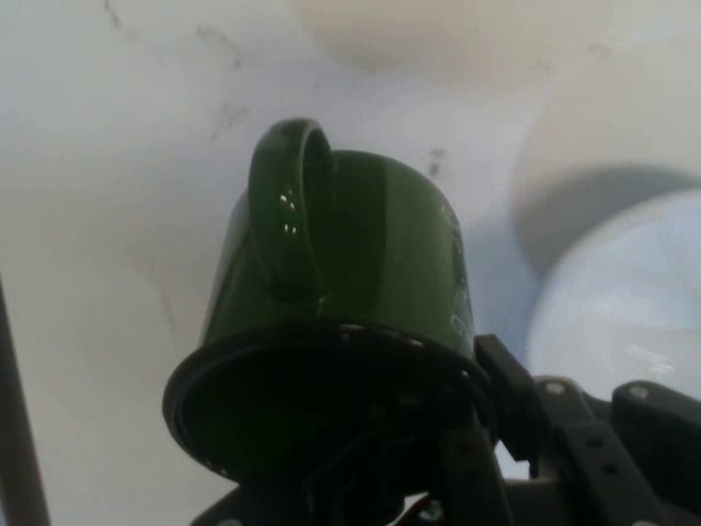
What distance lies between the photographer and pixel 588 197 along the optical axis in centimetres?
31.8

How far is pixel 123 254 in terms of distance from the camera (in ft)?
1.32

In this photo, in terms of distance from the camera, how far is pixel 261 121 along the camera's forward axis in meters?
0.35

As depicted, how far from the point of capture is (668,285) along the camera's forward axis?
0.32 metres

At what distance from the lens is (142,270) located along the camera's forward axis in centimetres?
40.3

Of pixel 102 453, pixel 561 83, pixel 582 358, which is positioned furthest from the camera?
pixel 102 453

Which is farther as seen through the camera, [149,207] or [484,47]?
[149,207]

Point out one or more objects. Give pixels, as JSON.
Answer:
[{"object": "green mug", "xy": [345, 319]}]

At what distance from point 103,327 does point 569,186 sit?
0.30 m

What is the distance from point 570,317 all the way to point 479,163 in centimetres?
9.1

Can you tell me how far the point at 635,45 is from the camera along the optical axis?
28.8 centimetres

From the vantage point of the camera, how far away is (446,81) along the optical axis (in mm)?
314

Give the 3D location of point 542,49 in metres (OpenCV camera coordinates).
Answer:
(0.085, -0.095, 0.299)

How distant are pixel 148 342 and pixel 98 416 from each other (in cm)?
8.2

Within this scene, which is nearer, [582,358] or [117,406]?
[582,358]

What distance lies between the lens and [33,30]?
14.10 inches

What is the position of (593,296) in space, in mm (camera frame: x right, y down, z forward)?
(120, 17, 331)

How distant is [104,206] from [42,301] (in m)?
0.09
